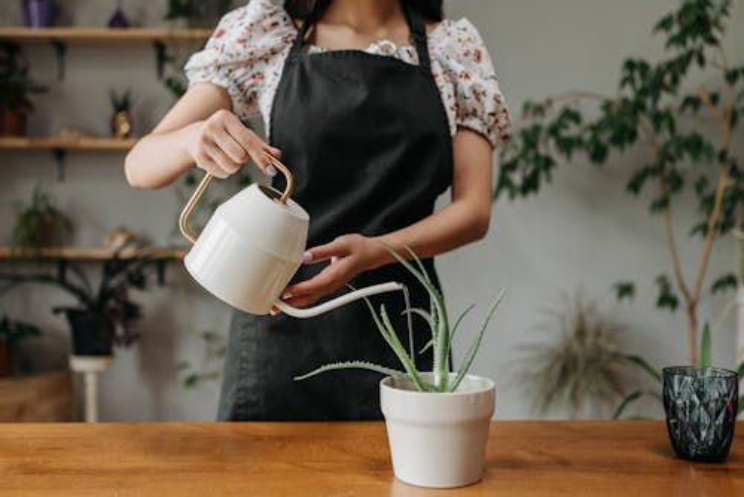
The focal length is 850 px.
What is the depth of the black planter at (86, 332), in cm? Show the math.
Edge pixels: (89, 310), (89, 356)
True size ≈ 17.8 cm
Size in the image = 356 - 310 = 46 px
Distance from the camera = focal length · true size / size in the image = 850 · 17.8 / 46 = 328.9 cm
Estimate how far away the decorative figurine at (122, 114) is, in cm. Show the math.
Edge pixels: (114, 90), (116, 138)
True size ≈ 19.4 cm
Size in the image = √((116 - 114)² + (138 - 90)²) = 48 px
Distance from the camera = focal length · true size / size in the image = 850 · 19.4 / 48 = 343.5 cm
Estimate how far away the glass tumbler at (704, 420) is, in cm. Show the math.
Edge pixels: (700, 366), (700, 462)
True size ≈ 11.5 cm
Size in the image = 462 - 366 = 96 px
Distance from the camera = focal length · true size / size in the image = 850 · 11.5 / 96 = 101.8 cm
